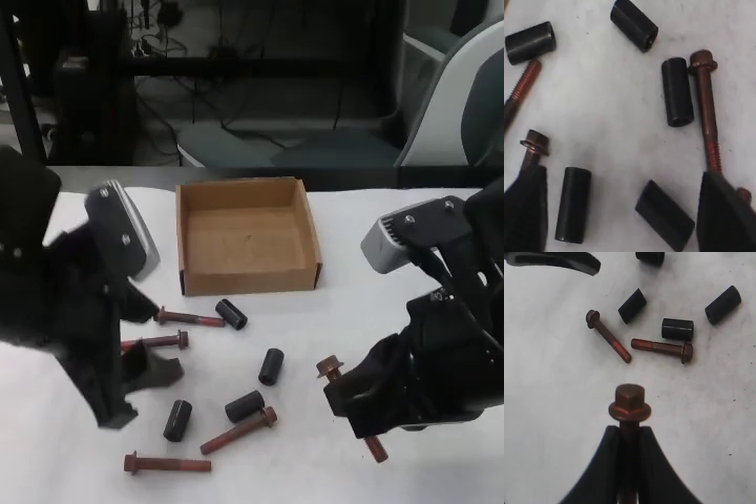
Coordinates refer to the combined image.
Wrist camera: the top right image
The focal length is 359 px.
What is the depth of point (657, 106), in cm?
21.2
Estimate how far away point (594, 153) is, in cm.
20.9
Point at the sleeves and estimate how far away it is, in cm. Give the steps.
Pixel: (677, 92)
Opposite edges: (673, 58), (681, 126)
Apparent span = √((681 - 673)² + (126 - 58)²) = 68 px
Physical span ≈ 4.0 cm
Depth = focal length · physical span / apparent span = 359 · 4.0 / 68 = 21.1 cm
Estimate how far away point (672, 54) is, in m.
0.22
